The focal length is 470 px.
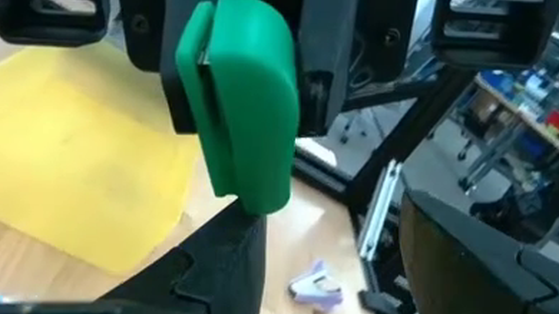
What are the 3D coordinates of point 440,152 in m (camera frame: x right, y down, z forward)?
(1.898, -0.056, 5.436)

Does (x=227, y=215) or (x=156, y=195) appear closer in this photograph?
(x=227, y=215)

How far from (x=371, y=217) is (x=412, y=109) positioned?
16.8 centimetres

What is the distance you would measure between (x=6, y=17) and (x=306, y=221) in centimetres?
51.0

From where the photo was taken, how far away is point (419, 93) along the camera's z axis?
65.8 cm

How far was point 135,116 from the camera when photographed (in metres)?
0.56

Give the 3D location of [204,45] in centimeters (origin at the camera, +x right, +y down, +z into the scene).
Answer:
(-1.2, -1.8, 7.4)

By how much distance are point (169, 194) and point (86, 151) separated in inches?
3.67

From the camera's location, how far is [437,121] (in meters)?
0.67

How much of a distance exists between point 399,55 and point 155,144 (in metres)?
0.44

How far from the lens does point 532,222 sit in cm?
70.4

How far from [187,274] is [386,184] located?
653 millimetres

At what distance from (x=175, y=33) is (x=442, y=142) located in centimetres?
593.9

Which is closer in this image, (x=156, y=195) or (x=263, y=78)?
(x=263, y=78)

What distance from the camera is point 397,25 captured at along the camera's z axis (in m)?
0.13

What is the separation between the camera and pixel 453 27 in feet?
0.52

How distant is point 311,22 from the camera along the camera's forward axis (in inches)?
3.53

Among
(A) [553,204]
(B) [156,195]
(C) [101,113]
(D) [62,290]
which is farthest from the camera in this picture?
(A) [553,204]

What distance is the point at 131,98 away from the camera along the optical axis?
0.56 meters

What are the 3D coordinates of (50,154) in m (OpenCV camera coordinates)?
(-0.213, -0.003, 0.435)

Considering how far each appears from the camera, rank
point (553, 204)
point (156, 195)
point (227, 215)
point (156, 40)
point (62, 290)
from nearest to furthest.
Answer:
point (227, 215) → point (156, 40) → point (62, 290) → point (156, 195) → point (553, 204)

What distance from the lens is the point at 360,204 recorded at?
28.79 inches

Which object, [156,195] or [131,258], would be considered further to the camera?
[156,195]
